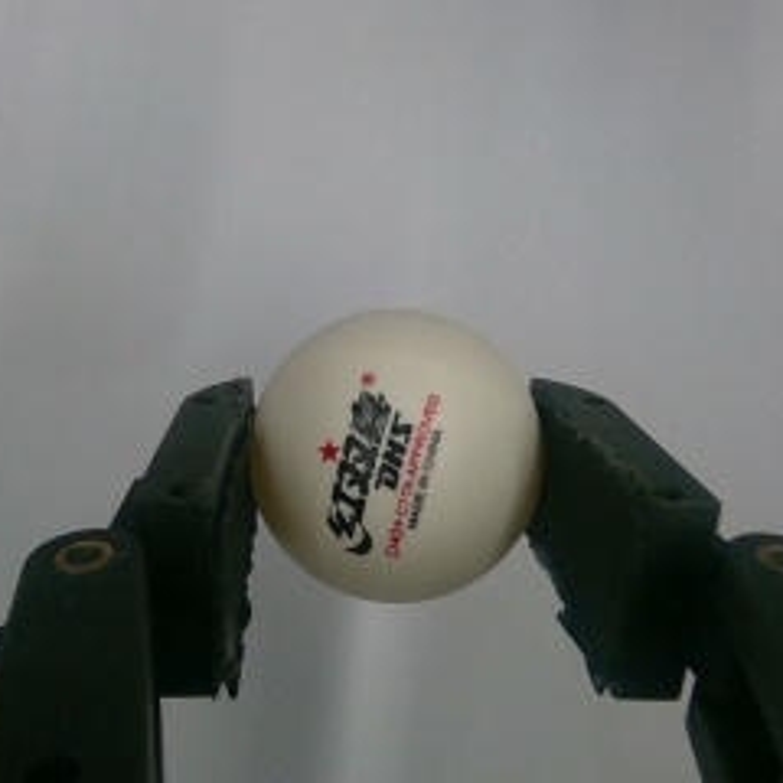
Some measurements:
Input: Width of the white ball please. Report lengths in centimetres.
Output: 3.4 cm
